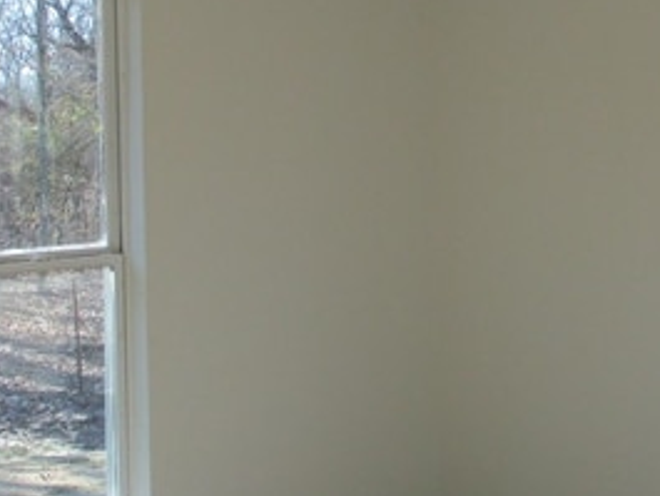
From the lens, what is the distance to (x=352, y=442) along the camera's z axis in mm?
4294

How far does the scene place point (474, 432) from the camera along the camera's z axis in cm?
446

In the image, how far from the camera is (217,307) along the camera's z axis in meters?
3.86

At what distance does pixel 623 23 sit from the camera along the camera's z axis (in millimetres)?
3873

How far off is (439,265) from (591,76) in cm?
96

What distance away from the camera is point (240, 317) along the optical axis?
12.9ft

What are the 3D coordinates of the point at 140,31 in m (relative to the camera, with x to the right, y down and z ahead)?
(-0.56, -0.65, 3.62)

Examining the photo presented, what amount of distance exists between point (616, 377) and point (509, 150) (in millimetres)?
863

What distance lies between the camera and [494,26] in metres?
4.26

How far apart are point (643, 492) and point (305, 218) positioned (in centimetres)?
141

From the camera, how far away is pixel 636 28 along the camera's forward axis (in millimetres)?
3842

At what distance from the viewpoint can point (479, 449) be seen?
4.45 metres

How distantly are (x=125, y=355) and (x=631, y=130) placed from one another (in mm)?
1733

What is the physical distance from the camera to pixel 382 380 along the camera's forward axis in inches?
172

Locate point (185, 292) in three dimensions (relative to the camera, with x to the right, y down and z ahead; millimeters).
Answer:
(-436, 132, 3769)

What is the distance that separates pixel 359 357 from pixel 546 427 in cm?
69

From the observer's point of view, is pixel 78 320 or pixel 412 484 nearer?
pixel 78 320

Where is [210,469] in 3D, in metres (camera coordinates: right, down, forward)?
(-0.36, 0.68, 3.86)

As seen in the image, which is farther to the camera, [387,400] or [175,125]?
[387,400]

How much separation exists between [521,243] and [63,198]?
1.59 m
